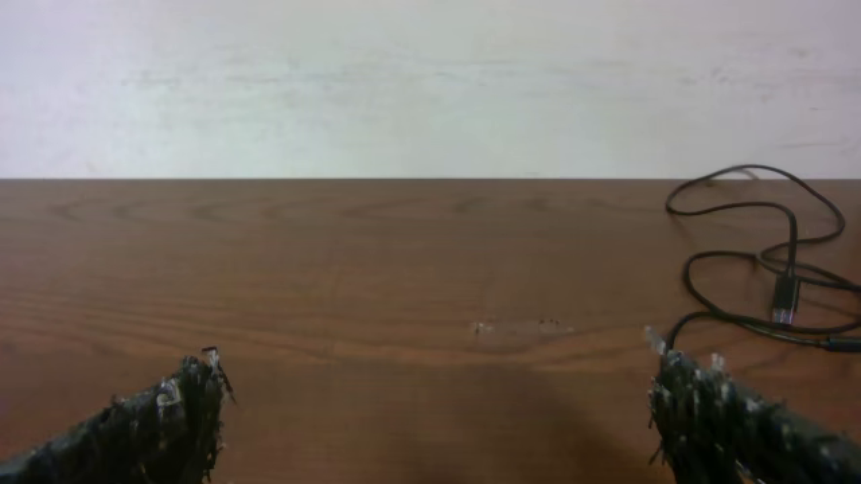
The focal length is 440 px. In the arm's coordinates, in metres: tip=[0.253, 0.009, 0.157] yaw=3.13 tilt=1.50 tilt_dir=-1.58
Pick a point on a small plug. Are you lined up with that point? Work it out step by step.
Small plug: pixel (784, 304)
Where the gripper would land if it went straight down: below the image
Offset right in the image: about 0.296 m
Offset up in the image: about 0.229 m
Image right, in the arm's axes = (cos(yaw), sin(yaw)) = (cos(3.13), sin(3.13)) = (-1.000, 0.012)
Image up, in the arm's axes = (-sin(yaw), cos(yaw)) = (-0.012, -1.000)
Move = offset right * image right + offset up * image up = 0.296 * (-1.000, 0.012) + 0.229 * (-0.012, -1.000) = (-0.299, -0.225) m
New position = tip + move = (0.253, 0.009) + (-0.299, -0.225) = (-0.046, -0.216) m
Length of the move = sqrt((-0.299)^2 + (-0.225)^2) = 0.374 m
Lined up (within 0.02 m)? 0.374 >= 0.02, so no
